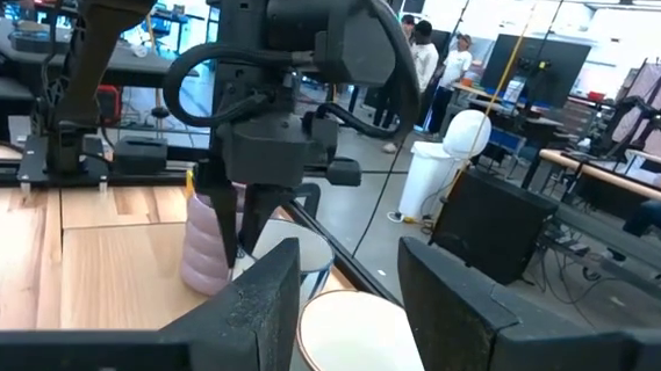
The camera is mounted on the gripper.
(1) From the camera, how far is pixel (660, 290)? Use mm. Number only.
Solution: 2480
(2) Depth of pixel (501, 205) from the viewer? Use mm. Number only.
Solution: 2343
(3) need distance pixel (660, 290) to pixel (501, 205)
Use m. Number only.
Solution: 1.220
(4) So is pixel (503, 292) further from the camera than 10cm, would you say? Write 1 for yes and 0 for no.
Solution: 0
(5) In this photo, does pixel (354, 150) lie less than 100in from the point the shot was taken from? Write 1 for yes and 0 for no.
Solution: 0
